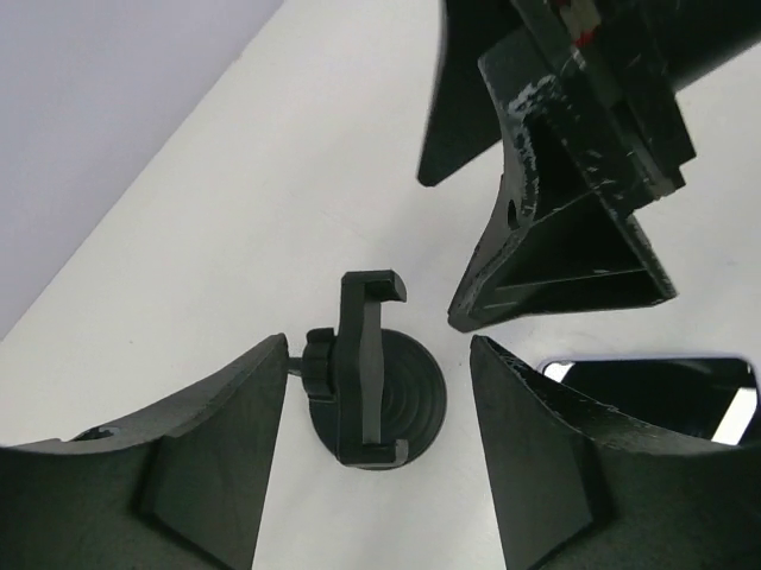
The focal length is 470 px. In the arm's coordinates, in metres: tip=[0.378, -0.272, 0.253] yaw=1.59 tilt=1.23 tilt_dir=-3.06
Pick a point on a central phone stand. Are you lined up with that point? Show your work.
Central phone stand: pixel (371, 387)
Spot straight below the gripper: (435, 412)
Error right in the image: about -0.011 m
Error up in the image: about -0.007 m, after correcting for the viewing angle (in raw pixels, the point is above the landing spot)
Image right, in the arm's axes = (cos(yaw), sin(yaw)) = (cos(1.59), sin(1.59)) = (-0.019, 1.000)
Image up, in the arm's axes = (-sin(yaw), cos(yaw)) = (-1.000, -0.019)
Move = error right * image right + error up * image up = -0.011 * (-0.019, 1.000) + (-0.007) * (-1.000, -0.019) = (0.007, -0.011) m
New position = tip + move = (0.378, -0.272) + (0.007, -0.011) = (0.385, -0.283) m
Distance to move = sqrt(0.007^2 + (-0.011)^2) = 0.013 m
Lined up (within 0.02 m)? 0.013 < 0.02, so yes
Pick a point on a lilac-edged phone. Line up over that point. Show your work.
Lilac-edged phone: pixel (649, 392)
Spot straight below the gripper: (435, 412)
Error right in the image: about 0.158 m
Error up in the image: about 0.011 m
Image right, in the arm's axes = (cos(yaw), sin(yaw)) = (cos(1.59), sin(1.59)) = (-0.019, 1.000)
Image up, in the arm's axes = (-sin(yaw), cos(yaw)) = (-1.000, -0.019)
Move = error right * image right + error up * image up = 0.158 * (-0.019, 1.000) + 0.011 * (-1.000, -0.019) = (-0.014, 0.158) m
New position = tip + move = (0.378, -0.272) + (-0.014, 0.158) = (0.364, -0.114) m
Distance to move = sqrt((-0.014)^2 + 0.158^2) = 0.159 m
Lined up before the move (within 0.02 m)? 0.159 >= 0.02, so no
